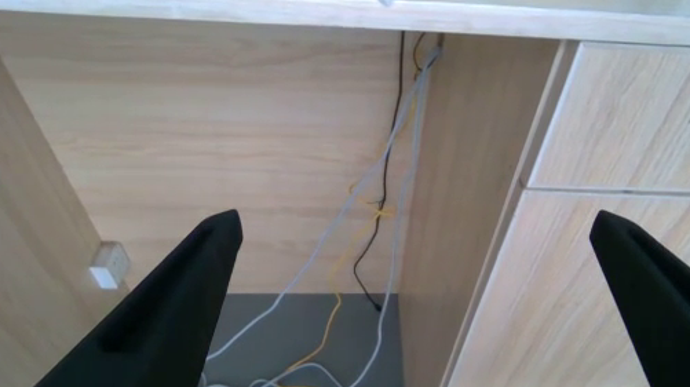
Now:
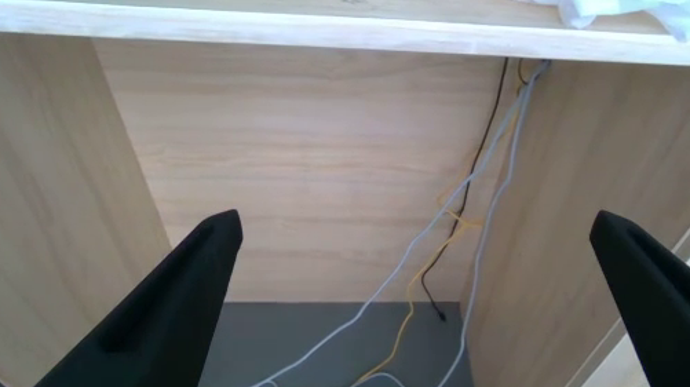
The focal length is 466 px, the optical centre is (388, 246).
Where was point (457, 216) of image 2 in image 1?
[379, 206]
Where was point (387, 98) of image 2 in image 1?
[291, 86]
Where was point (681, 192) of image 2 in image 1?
[500, 169]
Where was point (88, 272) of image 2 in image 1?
out of view
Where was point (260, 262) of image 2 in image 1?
hidden
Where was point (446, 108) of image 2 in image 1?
[352, 95]
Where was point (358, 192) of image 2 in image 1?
[277, 181]
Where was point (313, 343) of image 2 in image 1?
[246, 333]
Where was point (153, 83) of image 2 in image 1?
[54, 70]
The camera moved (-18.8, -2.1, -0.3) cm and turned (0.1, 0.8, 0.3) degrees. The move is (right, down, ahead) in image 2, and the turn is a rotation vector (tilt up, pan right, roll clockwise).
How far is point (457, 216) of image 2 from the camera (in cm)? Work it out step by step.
Same point in image 1: (379, 206)
Lens distortion: small
Without the rotation = (379, 206) rotated by (-0.1, -0.8, -0.3) degrees = (372, 207)
Parallax in x = 372 - 457 = -85 px
Pixels from centre = 372 - 388 = -16 px
Depth = (focal length · move right - pixels from centre · move ahead) / parallax = (466 · (-18.8) - (-16) · (-0.3)) / (-85) = (-8760.8 - 4.8) / (-85) = -8765.6 / (-85) = 103.1 cm
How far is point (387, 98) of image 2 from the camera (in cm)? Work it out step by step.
Same point in image 1: (291, 86)
Lens distortion: small
Without the rotation = (291, 86) rotated by (-0.1, -0.8, -0.3) degrees = (283, 87)
Parallax in x = 283 - 387 = -104 px
Pixels from centre = 283 - 388 = -105 px
Depth = (focal length · move right - pixels from centre · move ahead) / parallax = (466 · (-18.8) - (-105) · (-0.3)) / (-104) = (-8760.8 - 31.5) / (-104) = -8792.3 / (-104) = 84.5 cm
